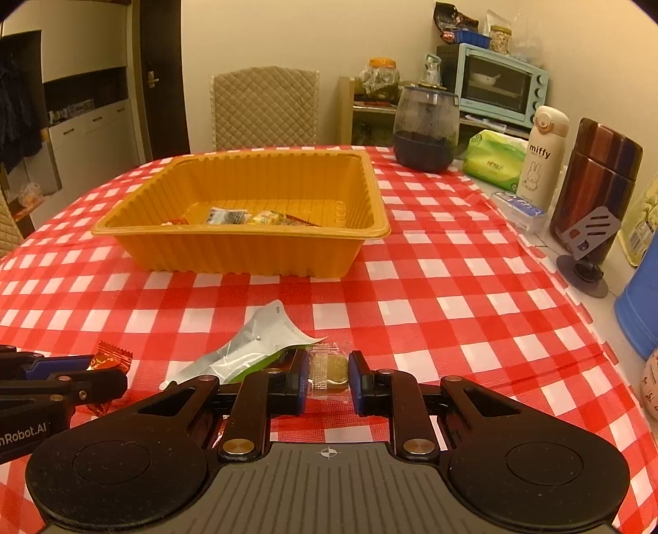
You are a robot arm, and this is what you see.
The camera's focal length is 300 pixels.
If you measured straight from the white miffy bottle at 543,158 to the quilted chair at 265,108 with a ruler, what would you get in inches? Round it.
About 40 inches.
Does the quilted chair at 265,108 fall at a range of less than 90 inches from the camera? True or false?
True.
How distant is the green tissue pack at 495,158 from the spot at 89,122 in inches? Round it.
About 109 inches.
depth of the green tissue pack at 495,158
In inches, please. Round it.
About 20 inches.
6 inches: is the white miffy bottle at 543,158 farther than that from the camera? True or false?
True.
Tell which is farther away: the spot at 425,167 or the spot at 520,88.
The spot at 520,88.
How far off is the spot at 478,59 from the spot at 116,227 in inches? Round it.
About 51 inches.
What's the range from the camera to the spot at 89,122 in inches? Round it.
About 65 inches.
